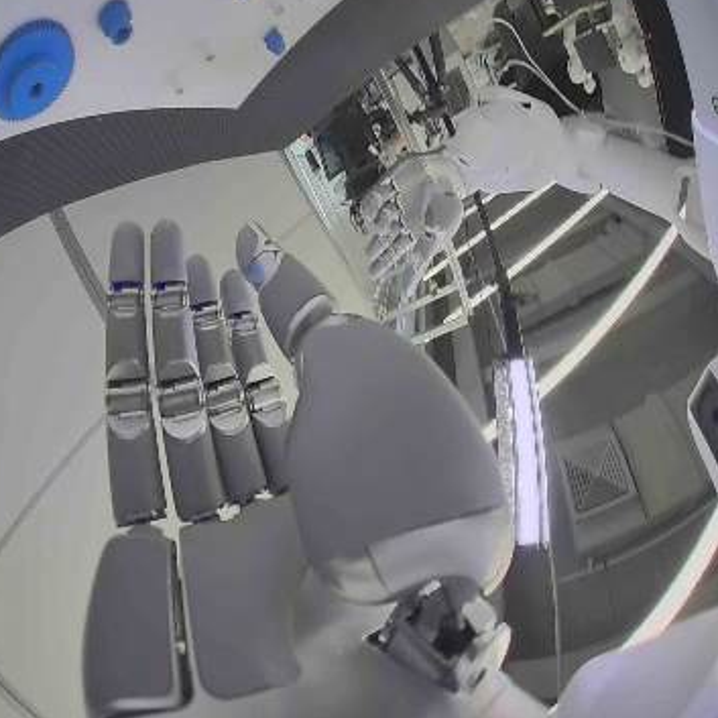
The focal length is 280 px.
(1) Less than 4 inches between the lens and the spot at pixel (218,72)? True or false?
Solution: False.
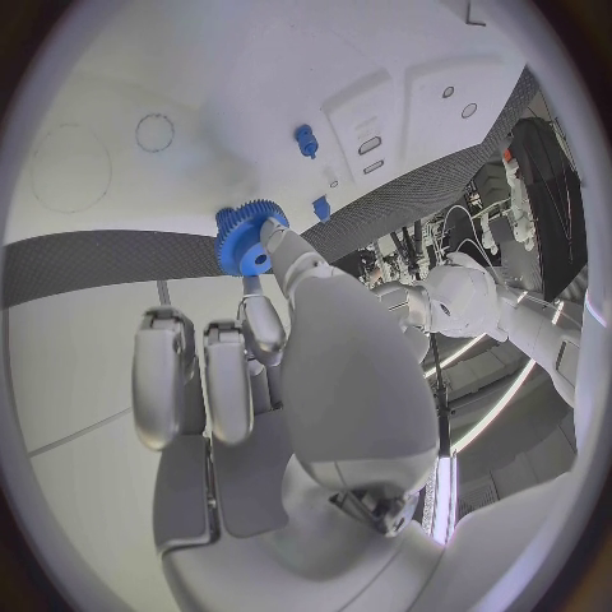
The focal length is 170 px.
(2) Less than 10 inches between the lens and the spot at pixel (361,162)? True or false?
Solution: True.
